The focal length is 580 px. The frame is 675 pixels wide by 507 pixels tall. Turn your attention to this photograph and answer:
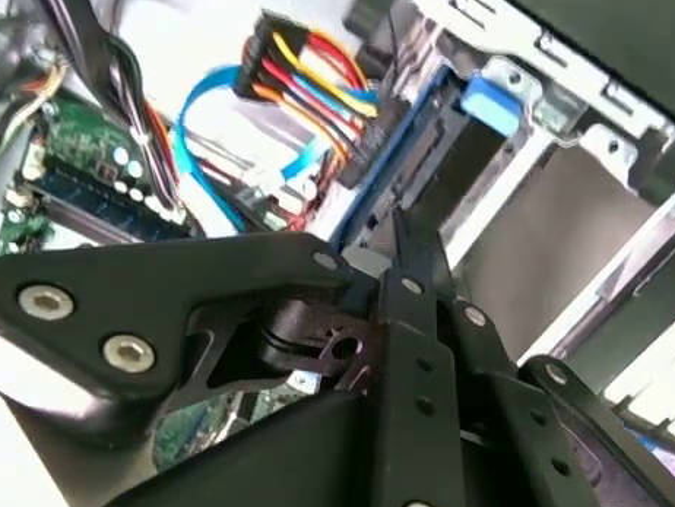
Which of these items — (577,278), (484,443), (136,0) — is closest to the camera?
(484,443)

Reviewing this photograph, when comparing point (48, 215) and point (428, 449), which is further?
point (48, 215)

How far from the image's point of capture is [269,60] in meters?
0.17

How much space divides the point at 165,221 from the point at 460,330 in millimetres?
248

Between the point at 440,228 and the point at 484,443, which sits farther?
the point at 440,228

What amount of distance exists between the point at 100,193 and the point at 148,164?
75 millimetres

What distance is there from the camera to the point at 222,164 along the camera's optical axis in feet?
1.10

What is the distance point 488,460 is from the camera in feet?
0.29

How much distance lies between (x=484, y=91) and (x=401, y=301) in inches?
2.92

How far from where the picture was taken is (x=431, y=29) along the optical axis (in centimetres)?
21.5

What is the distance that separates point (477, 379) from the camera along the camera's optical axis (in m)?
0.10

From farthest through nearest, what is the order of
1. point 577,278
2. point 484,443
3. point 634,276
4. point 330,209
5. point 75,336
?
point 577,278 → point 330,209 → point 634,276 → point 484,443 → point 75,336

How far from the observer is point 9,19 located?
0.24 meters

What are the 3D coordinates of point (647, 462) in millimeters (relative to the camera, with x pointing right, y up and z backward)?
(56, -37, -98)

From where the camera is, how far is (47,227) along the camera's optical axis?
35.1 cm

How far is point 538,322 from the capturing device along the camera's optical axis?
23.3 cm

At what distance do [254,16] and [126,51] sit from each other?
79mm

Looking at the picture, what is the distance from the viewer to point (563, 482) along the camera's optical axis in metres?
0.08

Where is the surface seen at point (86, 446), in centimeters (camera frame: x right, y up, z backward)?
(-3.0, -2.3, -6.9)

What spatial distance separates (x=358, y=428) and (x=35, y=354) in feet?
0.14

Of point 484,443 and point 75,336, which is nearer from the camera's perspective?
point 75,336

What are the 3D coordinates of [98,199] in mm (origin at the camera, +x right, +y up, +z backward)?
(-130, 29, -322)
